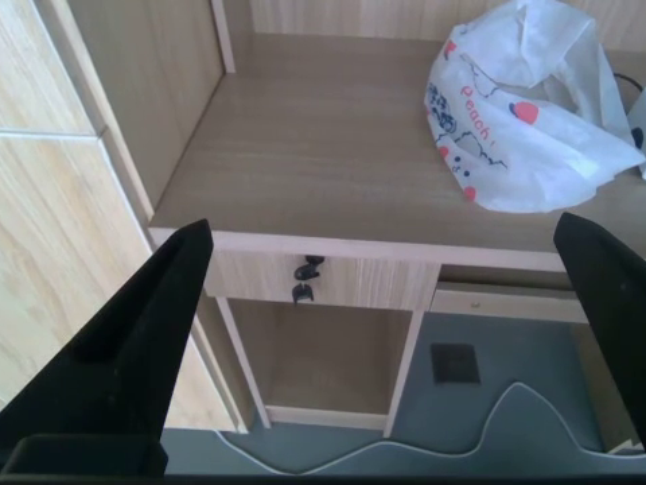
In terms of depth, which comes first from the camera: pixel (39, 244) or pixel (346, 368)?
Pixel (39, 244).
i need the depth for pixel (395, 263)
47.0 cm.
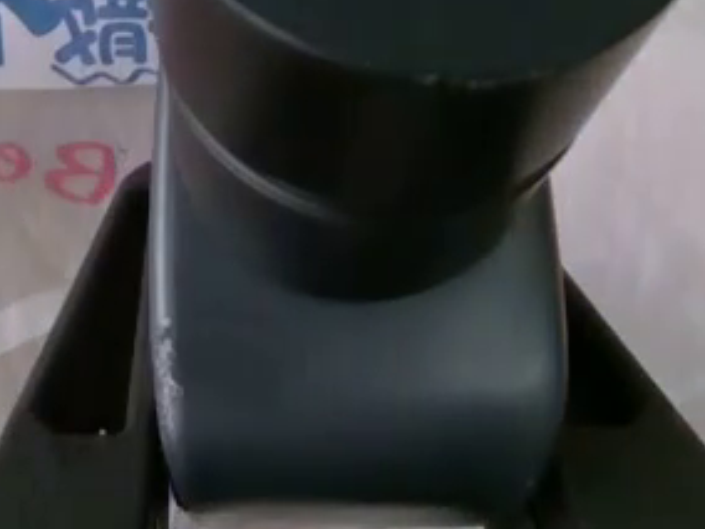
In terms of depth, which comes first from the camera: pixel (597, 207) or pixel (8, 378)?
Pixel (8, 378).
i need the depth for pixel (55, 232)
17.8 cm.
